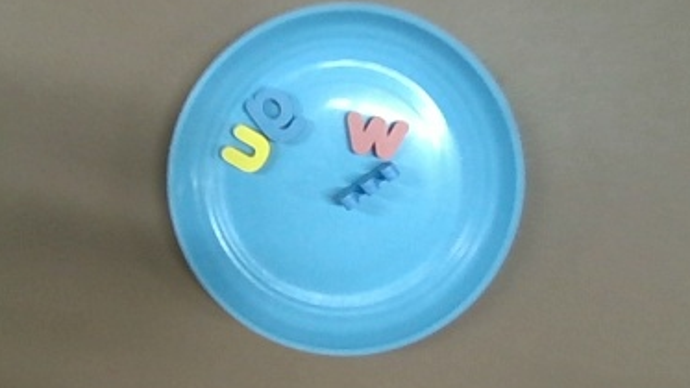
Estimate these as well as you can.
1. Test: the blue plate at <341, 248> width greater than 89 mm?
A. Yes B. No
A.
